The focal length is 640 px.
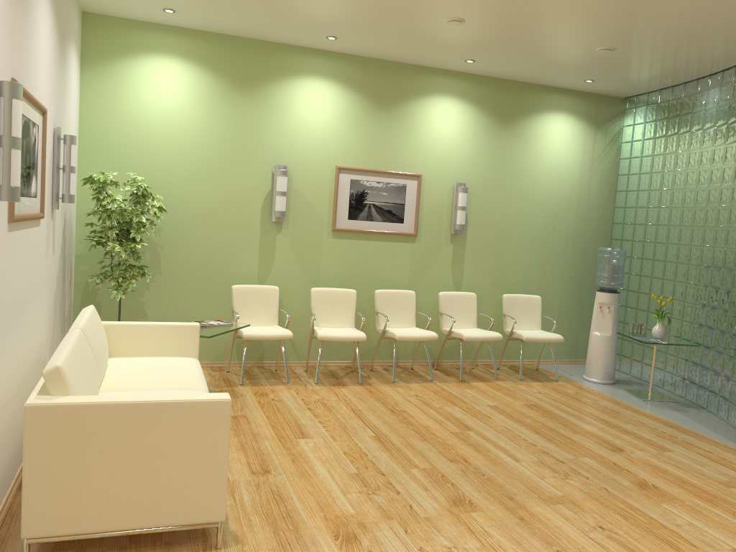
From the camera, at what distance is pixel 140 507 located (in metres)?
2.90

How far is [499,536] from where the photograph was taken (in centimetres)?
338

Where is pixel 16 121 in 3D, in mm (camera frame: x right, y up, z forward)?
(-1427, 627, 2590)

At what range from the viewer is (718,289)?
619cm

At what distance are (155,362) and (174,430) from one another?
1672 millimetres

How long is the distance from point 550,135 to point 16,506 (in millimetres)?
6546

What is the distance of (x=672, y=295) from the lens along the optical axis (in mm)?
6952

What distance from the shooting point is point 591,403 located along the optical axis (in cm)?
621

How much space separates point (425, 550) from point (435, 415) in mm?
2295

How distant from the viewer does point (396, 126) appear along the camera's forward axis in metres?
6.98

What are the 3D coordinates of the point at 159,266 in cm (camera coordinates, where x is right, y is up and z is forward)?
(-207, 10, 633)

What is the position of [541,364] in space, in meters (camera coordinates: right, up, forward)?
(2.14, -1.10, 7.87)

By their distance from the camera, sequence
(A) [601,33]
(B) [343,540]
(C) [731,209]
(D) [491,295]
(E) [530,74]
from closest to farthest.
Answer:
(B) [343,540], (A) [601,33], (C) [731,209], (E) [530,74], (D) [491,295]

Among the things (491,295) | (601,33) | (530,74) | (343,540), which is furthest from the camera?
(491,295)

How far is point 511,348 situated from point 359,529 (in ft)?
15.6

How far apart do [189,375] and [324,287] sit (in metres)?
2.67

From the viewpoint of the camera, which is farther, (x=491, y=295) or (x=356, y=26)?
(x=491, y=295)

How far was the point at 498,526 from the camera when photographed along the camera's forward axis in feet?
11.5

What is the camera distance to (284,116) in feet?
21.6

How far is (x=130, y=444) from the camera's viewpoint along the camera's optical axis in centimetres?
286

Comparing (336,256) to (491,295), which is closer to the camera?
(336,256)

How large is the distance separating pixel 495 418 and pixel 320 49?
407 centimetres
